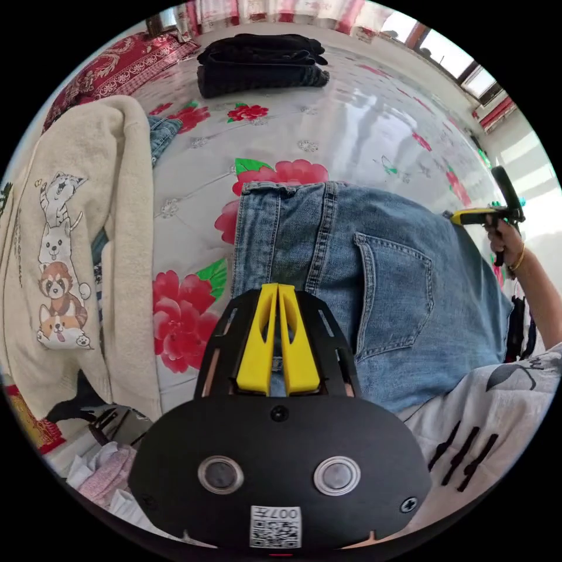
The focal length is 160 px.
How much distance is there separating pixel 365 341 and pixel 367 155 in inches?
12.01

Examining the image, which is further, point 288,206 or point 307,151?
point 307,151

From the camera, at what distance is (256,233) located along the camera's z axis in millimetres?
153

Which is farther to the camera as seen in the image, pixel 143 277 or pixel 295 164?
pixel 295 164

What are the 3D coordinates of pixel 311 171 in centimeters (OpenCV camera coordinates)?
(4.1, -16.3, 20.2)

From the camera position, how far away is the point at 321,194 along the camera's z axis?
0.477 ft

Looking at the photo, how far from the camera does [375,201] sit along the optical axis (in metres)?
0.151

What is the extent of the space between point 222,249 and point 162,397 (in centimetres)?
21.9

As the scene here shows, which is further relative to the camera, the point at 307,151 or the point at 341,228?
the point at 307,151

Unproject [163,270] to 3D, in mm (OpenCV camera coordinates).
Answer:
(-152, -20, 178)

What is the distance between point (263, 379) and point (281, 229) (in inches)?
5.16

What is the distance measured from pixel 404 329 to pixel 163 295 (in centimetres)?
30.5

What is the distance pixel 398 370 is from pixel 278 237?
223 millimetres

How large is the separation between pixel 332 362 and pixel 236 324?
0.174 feet

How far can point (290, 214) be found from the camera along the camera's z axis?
15.2 cm

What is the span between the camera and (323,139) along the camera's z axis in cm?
21.2

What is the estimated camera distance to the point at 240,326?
0.278ft

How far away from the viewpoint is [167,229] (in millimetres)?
182

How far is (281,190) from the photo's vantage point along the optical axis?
147 mm

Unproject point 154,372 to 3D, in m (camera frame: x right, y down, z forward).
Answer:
(-0.162, 0.110, 0.154)

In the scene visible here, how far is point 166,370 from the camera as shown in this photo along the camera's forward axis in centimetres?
16.5
